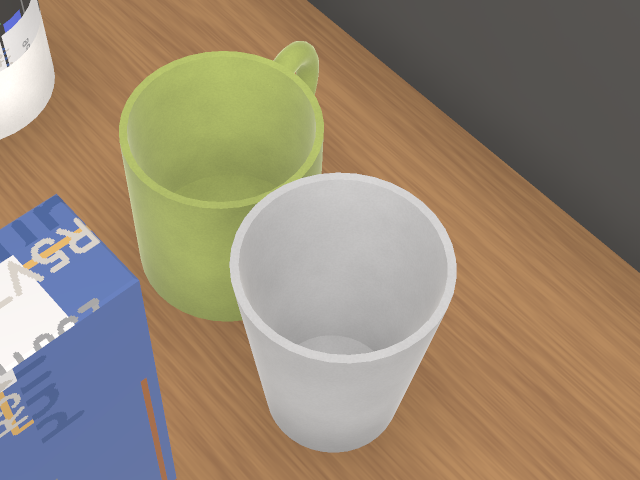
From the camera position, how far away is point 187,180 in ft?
1.645

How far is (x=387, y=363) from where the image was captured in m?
0.362

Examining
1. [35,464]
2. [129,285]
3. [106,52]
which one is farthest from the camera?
[106,52]

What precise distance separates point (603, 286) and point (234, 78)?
17.9 centimetres

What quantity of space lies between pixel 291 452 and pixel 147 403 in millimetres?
134

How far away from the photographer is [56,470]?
11.85 inches

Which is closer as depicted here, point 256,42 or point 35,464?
point 35,464

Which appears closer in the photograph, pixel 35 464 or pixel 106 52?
pixel 35 464

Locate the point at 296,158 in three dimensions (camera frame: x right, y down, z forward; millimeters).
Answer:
(-10, -34, 475)

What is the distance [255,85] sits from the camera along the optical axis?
45.6 cm

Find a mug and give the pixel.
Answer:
[214,155]

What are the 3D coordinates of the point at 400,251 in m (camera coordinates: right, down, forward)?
(0.029, 0.004, 0.410)

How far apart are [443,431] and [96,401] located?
0.619 ft

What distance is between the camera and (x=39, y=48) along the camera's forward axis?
509 mm

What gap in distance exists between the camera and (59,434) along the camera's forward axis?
0.289 metres

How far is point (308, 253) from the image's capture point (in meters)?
0.421

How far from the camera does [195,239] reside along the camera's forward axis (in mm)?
422

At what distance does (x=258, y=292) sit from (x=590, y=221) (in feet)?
0.549
